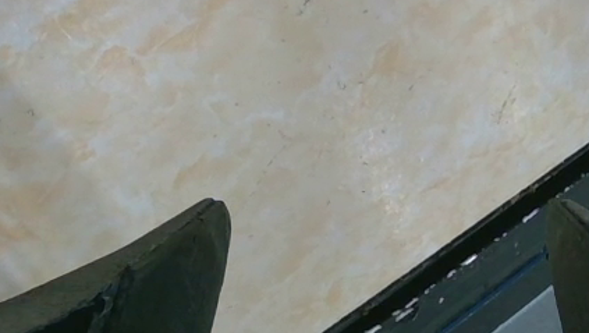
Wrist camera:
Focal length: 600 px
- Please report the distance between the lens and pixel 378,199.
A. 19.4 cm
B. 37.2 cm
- B. 37.2 cm
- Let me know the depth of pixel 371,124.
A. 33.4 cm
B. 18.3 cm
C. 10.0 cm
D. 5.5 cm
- A. 33.4 cm
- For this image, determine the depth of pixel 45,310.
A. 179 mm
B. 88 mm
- B. 88 mm
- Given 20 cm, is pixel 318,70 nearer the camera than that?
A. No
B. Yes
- A. No
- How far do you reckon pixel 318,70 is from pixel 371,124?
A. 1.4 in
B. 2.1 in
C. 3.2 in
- B. 2.1 in
